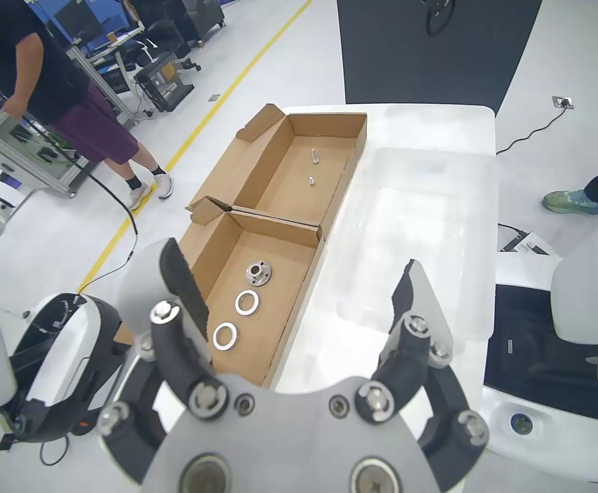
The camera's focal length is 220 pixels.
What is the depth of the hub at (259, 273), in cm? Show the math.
True size ≈ 5.6 cm
Edges: (246, 280), (271, 268)
Apparent size = √((271 − 246)² + (280 − 268)²) = 28 px
Distance = focal length × true size / apparent size = 220 × 5.6 / 28 = 44.0 cm
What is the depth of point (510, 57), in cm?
76.7
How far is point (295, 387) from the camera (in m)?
0.358
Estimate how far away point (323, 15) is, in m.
2.828
